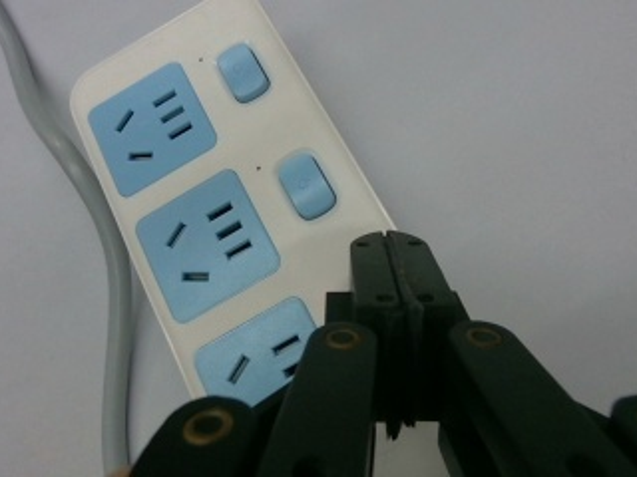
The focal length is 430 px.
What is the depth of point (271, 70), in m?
0.130
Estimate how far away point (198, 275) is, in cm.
12.0
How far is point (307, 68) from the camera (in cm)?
16.2
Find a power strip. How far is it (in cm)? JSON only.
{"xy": [243, 199], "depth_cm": 12.3}
